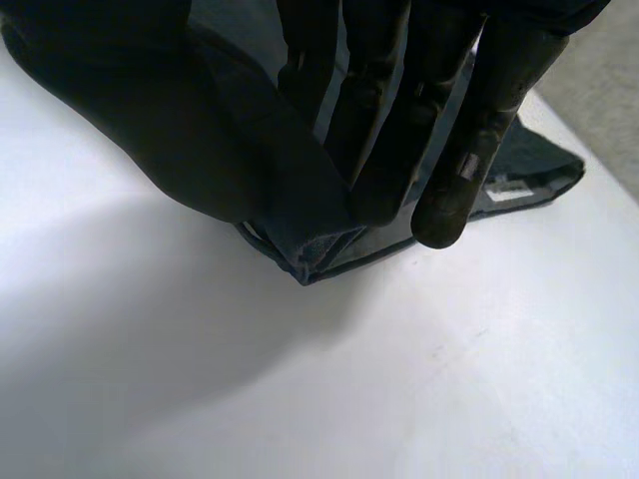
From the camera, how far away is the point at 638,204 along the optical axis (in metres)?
0.568

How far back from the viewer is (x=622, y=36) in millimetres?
537

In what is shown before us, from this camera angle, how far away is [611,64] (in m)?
0.552

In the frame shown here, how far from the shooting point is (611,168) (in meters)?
0.580

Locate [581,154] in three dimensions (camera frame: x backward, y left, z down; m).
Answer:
(-0.569, -0.388, -0.120)

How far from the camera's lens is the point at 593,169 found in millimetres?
530

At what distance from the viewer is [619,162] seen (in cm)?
57.2

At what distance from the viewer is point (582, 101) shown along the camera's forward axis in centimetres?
58.5

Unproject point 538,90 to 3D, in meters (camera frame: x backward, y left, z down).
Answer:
(-0.620, -0.354, -0.232)

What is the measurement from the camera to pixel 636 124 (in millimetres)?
548
